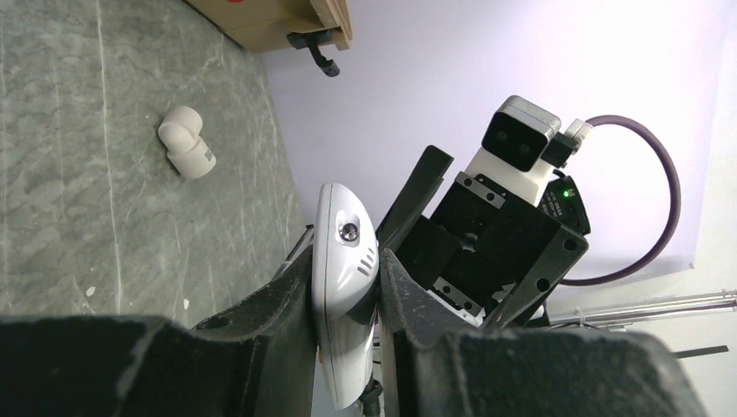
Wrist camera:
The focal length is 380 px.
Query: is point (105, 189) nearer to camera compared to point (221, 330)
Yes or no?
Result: No
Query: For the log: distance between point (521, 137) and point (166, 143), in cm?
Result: 31.7 cm
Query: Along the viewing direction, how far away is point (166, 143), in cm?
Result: 35.8 cm
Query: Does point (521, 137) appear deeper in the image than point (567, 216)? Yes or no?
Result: No
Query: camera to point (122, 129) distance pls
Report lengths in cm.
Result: 31.8 cm
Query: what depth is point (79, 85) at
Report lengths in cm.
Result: 28.2 cm
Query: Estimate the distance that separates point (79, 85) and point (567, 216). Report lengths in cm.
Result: 40.7 cm
